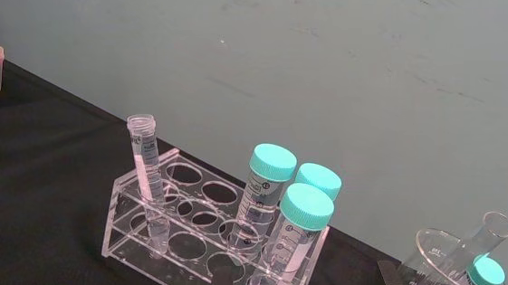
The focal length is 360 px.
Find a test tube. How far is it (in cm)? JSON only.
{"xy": [306, 208], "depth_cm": 22.3}
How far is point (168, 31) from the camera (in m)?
0.787
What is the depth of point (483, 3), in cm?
59.9
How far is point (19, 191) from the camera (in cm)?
31.1
